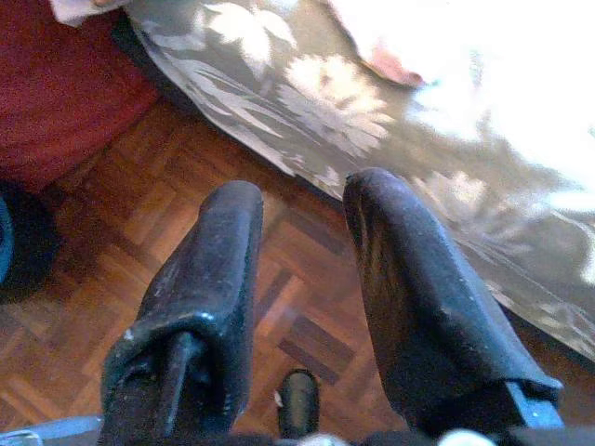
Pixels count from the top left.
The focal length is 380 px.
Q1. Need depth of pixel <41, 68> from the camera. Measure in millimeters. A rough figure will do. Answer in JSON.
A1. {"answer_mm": 526}

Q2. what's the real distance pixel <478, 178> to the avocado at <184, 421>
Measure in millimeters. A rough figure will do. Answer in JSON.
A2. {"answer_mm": null}

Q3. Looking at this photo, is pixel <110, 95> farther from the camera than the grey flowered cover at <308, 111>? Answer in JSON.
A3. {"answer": true}

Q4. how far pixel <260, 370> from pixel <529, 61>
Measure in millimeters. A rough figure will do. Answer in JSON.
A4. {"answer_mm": 626}

